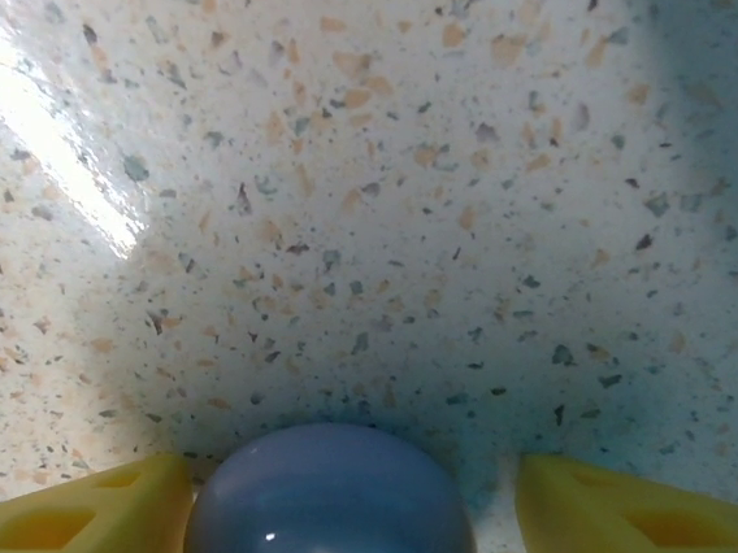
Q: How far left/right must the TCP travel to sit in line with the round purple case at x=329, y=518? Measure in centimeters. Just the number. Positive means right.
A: -0.3
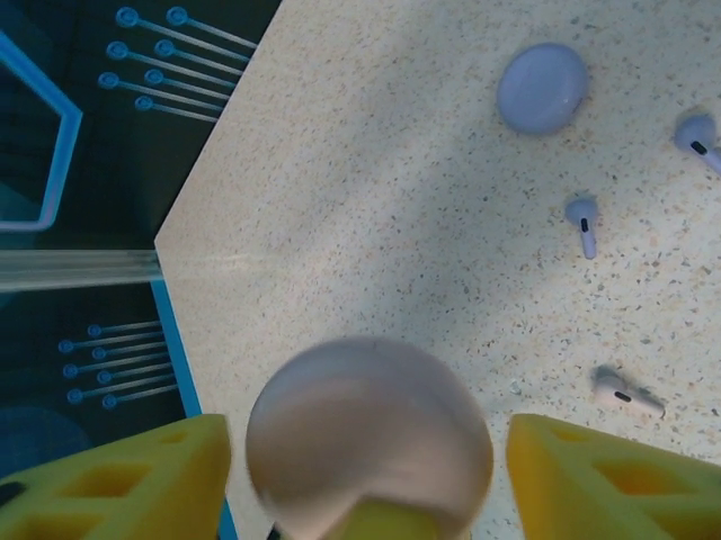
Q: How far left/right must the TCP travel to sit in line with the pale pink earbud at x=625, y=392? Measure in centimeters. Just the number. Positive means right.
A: 13.5
